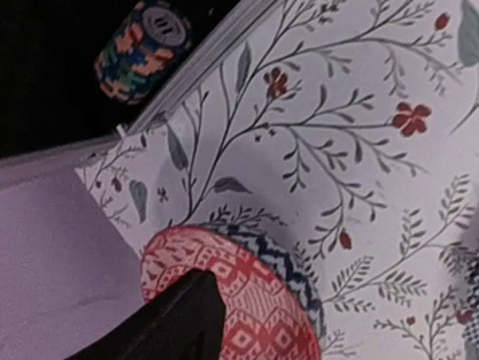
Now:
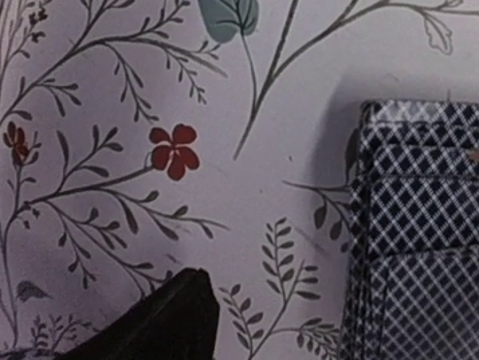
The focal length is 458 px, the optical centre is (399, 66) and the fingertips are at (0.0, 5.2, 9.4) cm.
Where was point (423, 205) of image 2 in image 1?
out of view
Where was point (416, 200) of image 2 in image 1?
out of view
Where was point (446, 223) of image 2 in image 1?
out of view
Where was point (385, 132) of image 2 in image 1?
out of view
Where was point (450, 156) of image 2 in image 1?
out of view
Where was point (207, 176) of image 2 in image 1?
[428, 139]
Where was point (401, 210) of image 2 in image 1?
out of view
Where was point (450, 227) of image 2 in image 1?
out of view
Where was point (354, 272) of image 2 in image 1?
out of view
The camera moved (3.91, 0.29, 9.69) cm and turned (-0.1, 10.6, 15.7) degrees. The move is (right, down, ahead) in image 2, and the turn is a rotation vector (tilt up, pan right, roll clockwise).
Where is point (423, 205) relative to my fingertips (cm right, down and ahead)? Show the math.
Match in image 1: out of view, so can't triangulate
Depth: about 9.8 cm
Right of the camera = (x - centre x) * depth / focal length = (423 - 399) * 9.8 / 458 = 0.5 cm
Down from the camera = (y - centre y) * depth / focal length = (205 - 66) * 9.8 / 458 = 3.0 cm
From the fingertips = (right, down, depth) - fingertips = (0.5, 3.0, 9.8) - (0.0, 5.2, 9.4) = (0.5, -2.2, 0.4) cm
Between the fingers? maybe
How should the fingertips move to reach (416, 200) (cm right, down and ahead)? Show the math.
Match in image 1: out of view, so can't triangulate
Depth: about 9.8 cm
Right of the camera = (x - centre x) * depth / focal length = (416 - 399) * 9.8 / 458 = 0.4 cm
Down from the camera = (y - centre y) * depth / focal length = (200 - 66) * 9.8 / 458 = 2.9 cm
From the fingertips = (right, down, depth) - fingertips = (0.4, 2.9, 9.8) - (0.0, 5.2, 9.4) = (0.4, -2.3, 0.4) cm
Between the fingers? no
